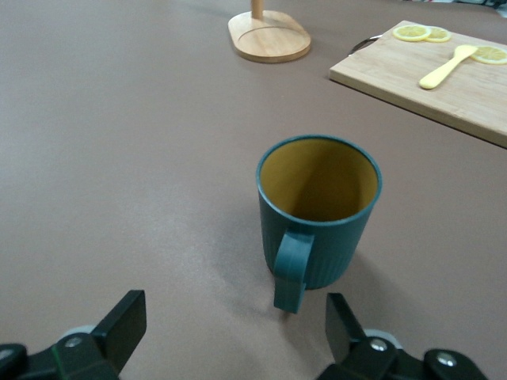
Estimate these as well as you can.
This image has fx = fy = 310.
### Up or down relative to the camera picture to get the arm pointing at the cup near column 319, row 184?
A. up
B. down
A

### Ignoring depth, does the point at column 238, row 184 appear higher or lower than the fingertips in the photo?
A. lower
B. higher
B

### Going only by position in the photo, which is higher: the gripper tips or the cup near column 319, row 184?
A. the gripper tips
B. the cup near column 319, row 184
B

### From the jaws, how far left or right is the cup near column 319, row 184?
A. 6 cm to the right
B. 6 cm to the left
A

